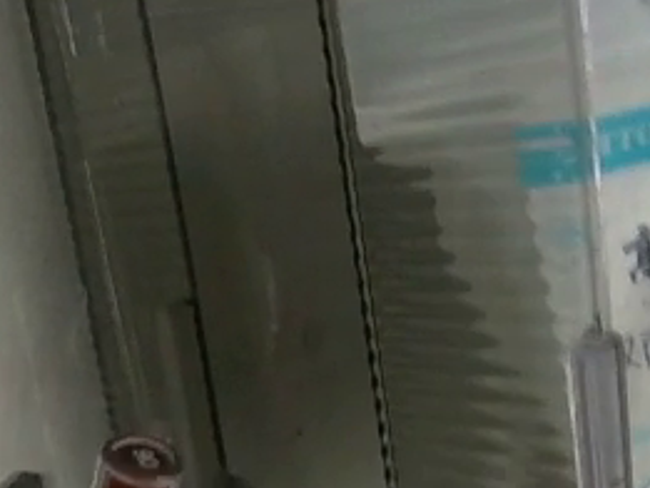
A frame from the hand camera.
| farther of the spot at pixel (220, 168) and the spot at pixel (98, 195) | the spot at pixel (98, 195) |
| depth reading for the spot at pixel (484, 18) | 17.1 centimeters |
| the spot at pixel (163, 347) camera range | 23.7 centimeters |
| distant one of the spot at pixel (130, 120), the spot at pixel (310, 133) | the spot at pixel (130, 120) |
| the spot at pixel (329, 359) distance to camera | 20.8 centimeters |
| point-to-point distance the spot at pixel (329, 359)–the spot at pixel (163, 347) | 5.0 centimeters |
